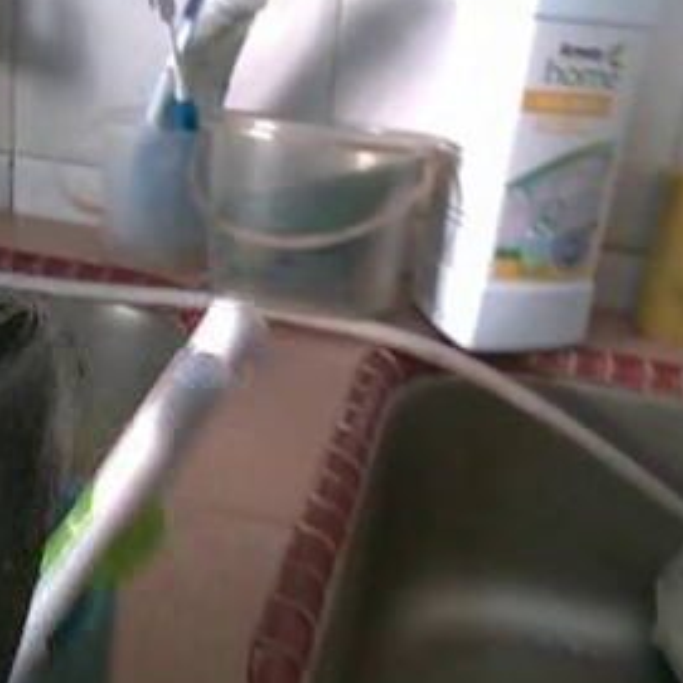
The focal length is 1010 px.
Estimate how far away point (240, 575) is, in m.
0.318
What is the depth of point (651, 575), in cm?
52.2
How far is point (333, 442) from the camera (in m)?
0.404
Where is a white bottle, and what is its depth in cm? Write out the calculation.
Pixel: (555, 54)
Edge pixels: (468, 92), (623, 127)
Size in pixels = sqrt((623 - 468)^2 + (127 - 92)^2) = 159 px
Actual size: about 7.5 cm
Distance from the camera = focal length * actual size / size in pixels = 1010 * 7.5 / 159 = 47.6 cm
